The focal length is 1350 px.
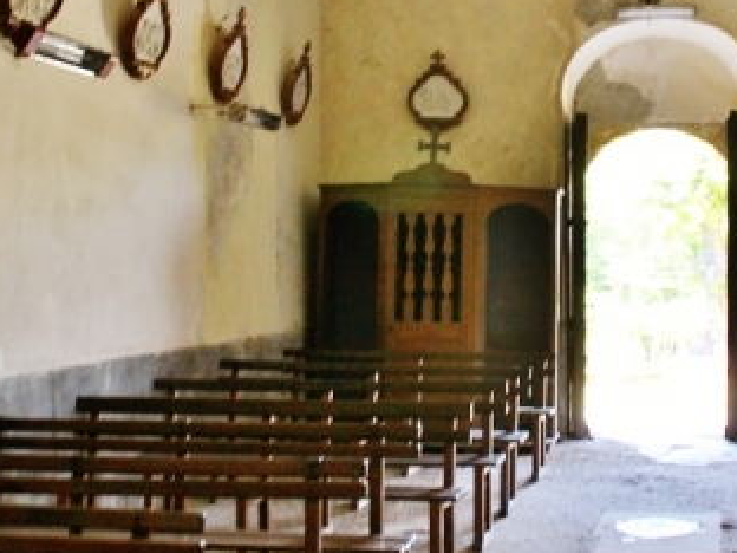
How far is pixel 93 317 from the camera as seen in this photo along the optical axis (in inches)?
287

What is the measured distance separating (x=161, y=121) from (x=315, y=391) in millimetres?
1855

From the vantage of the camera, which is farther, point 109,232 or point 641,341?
point 641,341

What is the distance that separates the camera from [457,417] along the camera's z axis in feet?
20.0

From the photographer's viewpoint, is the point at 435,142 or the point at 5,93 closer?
the point at 5,93

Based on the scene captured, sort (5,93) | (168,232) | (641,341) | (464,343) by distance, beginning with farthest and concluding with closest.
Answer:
(641,341), (464,343), (168,232), (5,93)

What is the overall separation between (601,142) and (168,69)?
6.37 metres

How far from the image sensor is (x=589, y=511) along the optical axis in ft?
25.6

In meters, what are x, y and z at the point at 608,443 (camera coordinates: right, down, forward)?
(1.92, 1.33, 10.72)

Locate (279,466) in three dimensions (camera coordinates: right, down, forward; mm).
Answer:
(-285, 626, 4583)

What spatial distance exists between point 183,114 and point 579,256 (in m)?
4.07

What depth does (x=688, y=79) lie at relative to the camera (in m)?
13.3

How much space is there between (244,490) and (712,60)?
953 centimetres

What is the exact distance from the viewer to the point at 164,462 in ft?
15.4

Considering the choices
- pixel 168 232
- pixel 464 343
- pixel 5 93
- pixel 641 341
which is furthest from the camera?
pixel 641 341

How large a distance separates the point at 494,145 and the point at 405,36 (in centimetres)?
118

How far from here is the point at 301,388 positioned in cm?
720

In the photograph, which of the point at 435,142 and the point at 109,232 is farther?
the point at 435,142

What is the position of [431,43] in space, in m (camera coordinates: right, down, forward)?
(0.51, -1.93, 11.08)

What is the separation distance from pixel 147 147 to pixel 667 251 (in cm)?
1159

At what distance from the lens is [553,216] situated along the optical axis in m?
10.4

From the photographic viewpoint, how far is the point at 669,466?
9450 mm

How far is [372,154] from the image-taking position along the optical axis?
36.7 ft
